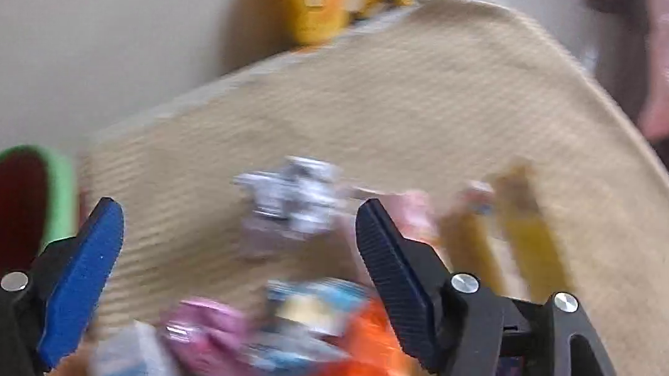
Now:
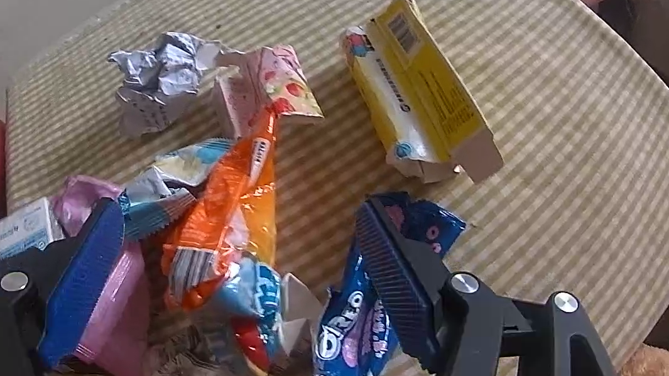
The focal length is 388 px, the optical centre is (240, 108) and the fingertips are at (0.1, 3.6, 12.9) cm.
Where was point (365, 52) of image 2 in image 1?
[484, 210]
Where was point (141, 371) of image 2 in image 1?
out of view
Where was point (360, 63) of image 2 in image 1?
[480, 221]
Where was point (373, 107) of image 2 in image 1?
[488, 265]
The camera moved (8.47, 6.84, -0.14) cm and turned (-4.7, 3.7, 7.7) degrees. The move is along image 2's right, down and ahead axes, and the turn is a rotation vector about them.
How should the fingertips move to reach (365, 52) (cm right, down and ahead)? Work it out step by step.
Same point in image 1: (484, 210)
Lens distortion: too large to triangulate
Estimated depth ≈ 24.4 cm
Right of the camera ≈ 8.2 cm
Down from the camera ≈ -3.7 cm
Offset = (right, down, depth) - fingertips = (8.2, -3.7, 24.4) - (0.1, 3.6, 12.9) = (8.1, -7.3, 11.5) cm
Is that point where the fingertips would close? no
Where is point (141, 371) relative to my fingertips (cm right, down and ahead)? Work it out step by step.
Same point in image 1: out of view, so can't triangulate
Estimated depth ≈ 16.6 cm
Right of the camera ≈ -5.3 cm
Down from the camera ≈ 14.0 cm
Offset = (right, down, depth) - fingertips = (-5.3, 14.0, 16.6) - (0.1, 3.6, 12.9) = (-5.4, 10.4, 3.7) cm
Is that point where the fingertips would close? no
